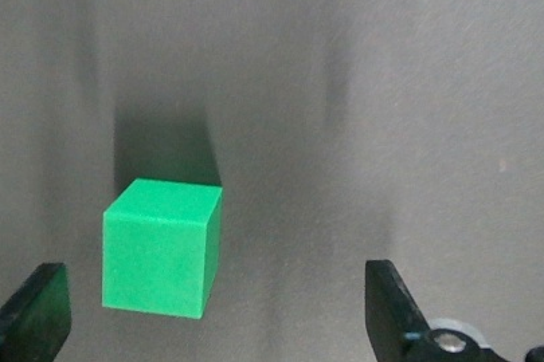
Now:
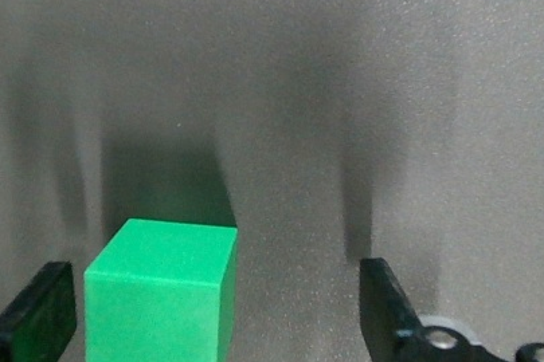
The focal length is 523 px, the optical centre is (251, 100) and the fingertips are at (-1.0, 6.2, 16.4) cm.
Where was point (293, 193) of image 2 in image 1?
[267, 161]
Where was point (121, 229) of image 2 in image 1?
[130, 186]
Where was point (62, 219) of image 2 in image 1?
[81, 179]
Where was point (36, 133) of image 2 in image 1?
[60, 111]
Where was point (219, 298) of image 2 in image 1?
[206, 236]
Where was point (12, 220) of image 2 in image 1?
[38, 183]
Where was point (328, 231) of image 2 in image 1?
[295, 191]
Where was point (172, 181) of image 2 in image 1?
[171, 149]
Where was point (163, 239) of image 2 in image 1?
[162, 193]
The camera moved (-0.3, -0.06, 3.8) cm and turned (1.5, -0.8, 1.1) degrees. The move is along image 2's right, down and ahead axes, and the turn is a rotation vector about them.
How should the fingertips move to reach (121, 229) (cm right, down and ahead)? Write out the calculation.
Match in image 1: (130, 186)
Lens distortion: small
With the camera's turn undone = (130, 186) rotated by (-1.5, 0.8, -1.1) degrees = (139, 202)
Disparity in y = 202 − 229 = -27 px
Pixels from centre = 202 − 100 = 102 px
Depth = (focal length × move down − pixels from centre × move ahead) / disparity = (523 × (-0.06) − 102 × 3.8) / (-27) = (-31.38 − 387.6) / (-27) = -418.98 / (-27) = 15.5 cm
Right of the camera = (x − centre x) × depth / focal length = (121 − 251) × 15.5 / 523 = -3.9 cm
Down from the camera = (y − centre y) × depth / focal length = (229 − 100) × 15.5 / 523 = 3.8 cm
From the fingertips = (right, down, depth) − fingertips = (-3.9, 3.8, 15.5) − (-1.0, 6.2, 16.4) = (-2.9, -2.4, -0.9) cm
Would the fingertips close on that exact spot? no
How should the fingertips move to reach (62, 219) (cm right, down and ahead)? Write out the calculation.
Match in image 1: (81, 179)
Lens distortion: small
With the camera's turn undone = (81, 179) rotated by (-1.5, 0.8, -1.1) degrees = (90, 196)
Disparity in x = 90 − 62 = 28 px
Pixels from centre = 90 − 251 = -161 px
Depth = (focal length × move right − pixels from centre × move ahead) / disparity = (523 × (-0.3) − (-161) × 3.8) / 28 = (-156.9 − (-611.8)) / 28 = 454.9 / 28 = 16.2 cm
Right of the camera = (x − centre x) × depth / focal length = (62 − 251) × 16.2 / 523 = -5.9 cm
Down from the camera = (y − centre y) × depth / focal length = (219 − 100) × 16.2 / 523 = 3.7 cm
From the fingertips = (right, down, depth) − fingertips = (-5.9, 3.7, 16.2) − (-1.0, 6.2, 16.4) = (-4.9, -2.5, -0.2) cm
Would the fingertips close on that exact spot? no
